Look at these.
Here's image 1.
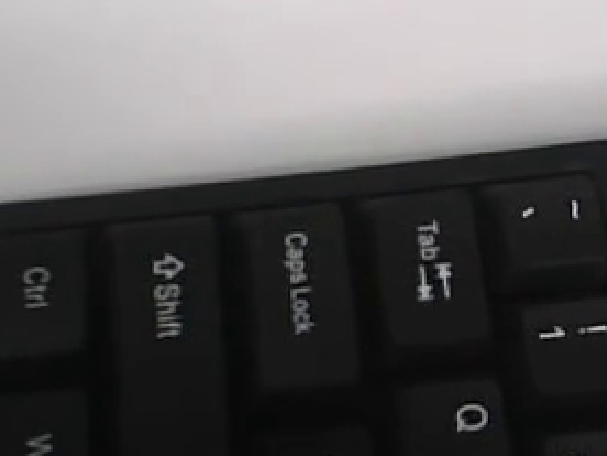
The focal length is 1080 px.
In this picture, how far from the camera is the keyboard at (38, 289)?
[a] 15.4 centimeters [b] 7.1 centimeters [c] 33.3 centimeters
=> [a] 15.4 centimeters
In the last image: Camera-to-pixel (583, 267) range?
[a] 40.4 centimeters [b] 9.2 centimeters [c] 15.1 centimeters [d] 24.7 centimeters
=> [c] 15.1 centimeters
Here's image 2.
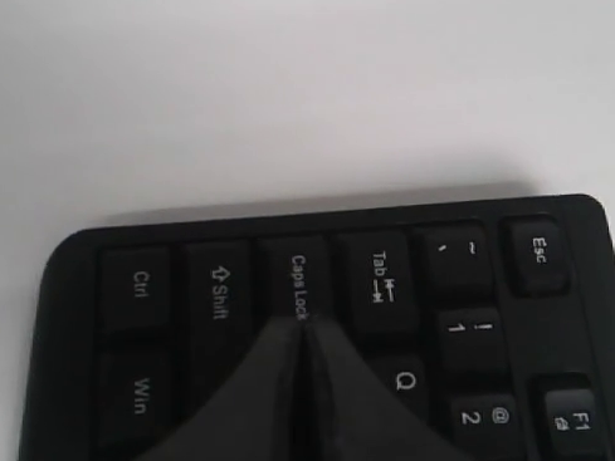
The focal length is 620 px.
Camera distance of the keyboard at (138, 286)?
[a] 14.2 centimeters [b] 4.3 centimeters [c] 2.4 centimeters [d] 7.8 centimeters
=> [a] 14.2 centimeters
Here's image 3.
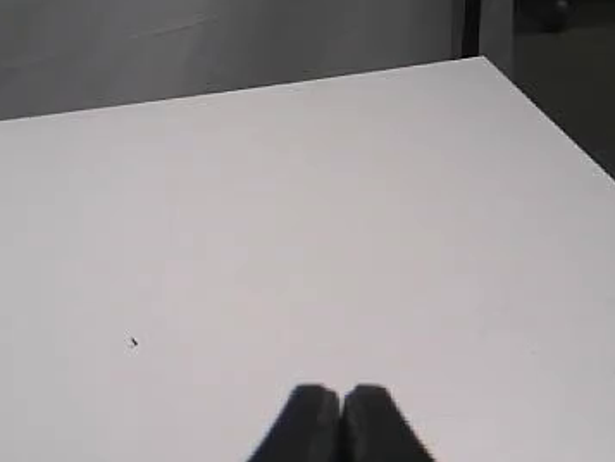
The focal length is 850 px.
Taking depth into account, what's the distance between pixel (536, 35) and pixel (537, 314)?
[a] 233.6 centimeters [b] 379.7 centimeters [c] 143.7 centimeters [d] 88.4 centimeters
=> [a] 233.6 centimeters
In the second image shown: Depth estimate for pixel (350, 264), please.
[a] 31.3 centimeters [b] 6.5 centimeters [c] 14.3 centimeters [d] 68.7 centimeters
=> [c] 14.3 centimeters
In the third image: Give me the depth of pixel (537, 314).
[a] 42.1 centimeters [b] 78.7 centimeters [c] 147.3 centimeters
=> [a] 42.1 centimeters
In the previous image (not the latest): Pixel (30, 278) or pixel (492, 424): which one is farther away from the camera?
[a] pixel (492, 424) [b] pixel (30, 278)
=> [b] pixel (30, 278)
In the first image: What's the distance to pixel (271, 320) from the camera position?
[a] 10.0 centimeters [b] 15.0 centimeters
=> [b] 15.0 centimeters
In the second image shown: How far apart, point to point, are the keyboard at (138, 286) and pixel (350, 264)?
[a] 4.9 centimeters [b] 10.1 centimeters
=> [a] 4.9 centimeters
